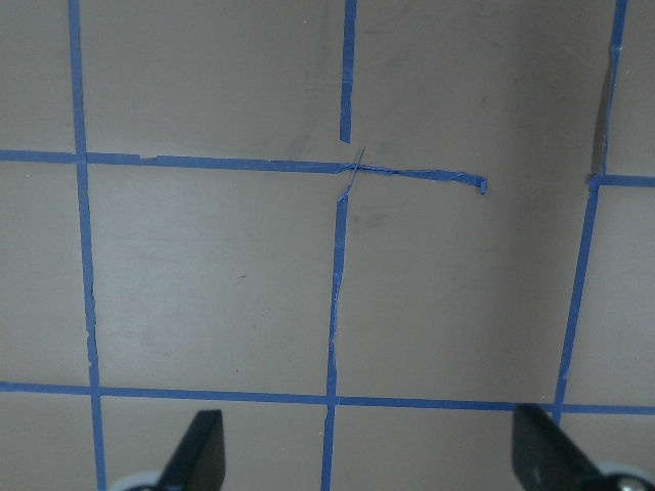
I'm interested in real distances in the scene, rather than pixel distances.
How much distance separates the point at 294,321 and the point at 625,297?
0.333 meters

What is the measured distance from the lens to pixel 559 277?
18.53 inches

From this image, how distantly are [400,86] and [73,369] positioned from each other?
0.432 m

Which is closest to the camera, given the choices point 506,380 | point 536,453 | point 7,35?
point 536,453

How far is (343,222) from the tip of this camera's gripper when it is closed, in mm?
309

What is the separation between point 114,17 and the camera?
0.415 metres

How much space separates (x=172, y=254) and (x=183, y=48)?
0.190 metres

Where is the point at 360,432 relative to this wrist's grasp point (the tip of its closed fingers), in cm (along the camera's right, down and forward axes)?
(2.1, 14.1, 34.7)

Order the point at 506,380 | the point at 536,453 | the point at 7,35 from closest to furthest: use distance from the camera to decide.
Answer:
the point at 536,453, the point at 7,35, the point at 506,380

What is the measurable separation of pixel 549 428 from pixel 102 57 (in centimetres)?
45.0

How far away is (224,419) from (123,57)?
1.209 ft

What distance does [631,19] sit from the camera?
0.418 m

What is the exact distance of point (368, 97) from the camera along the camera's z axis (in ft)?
1.421

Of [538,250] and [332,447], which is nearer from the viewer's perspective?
[538,250]

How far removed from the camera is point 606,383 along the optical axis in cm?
49.5

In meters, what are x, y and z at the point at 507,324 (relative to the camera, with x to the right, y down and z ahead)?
(0.179, 0.080, 0.481)

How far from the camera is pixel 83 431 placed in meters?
0.506

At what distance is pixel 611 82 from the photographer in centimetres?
43.0

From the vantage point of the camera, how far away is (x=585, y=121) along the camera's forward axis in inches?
17.24

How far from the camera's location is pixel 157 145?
44.1cm

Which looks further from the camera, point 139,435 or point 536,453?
point 139,435

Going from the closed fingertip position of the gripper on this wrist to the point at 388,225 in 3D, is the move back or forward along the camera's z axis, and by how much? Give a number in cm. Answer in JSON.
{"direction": "forward", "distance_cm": 29.9}

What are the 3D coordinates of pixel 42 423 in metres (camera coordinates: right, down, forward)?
(-0.306, 0.191, 0.505)

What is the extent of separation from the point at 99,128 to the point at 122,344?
0.214m

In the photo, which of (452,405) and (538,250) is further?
(452,405)

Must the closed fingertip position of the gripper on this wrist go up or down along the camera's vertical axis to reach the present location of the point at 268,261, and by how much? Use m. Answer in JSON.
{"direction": "up", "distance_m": 0.042}

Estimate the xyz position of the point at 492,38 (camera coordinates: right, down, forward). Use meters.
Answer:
(0.145, -0.184, 0.422)
